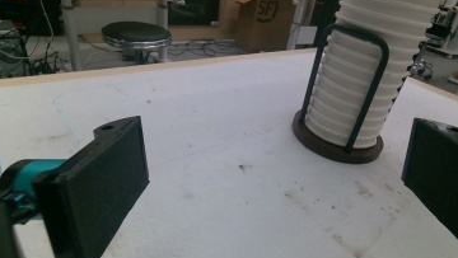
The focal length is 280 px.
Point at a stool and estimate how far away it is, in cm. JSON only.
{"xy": [141, 37], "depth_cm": 127.9}
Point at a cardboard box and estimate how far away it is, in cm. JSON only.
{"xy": [266, 6], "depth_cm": 254.5}
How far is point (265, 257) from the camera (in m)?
0.19
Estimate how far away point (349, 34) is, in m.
0.25
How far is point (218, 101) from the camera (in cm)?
37.3
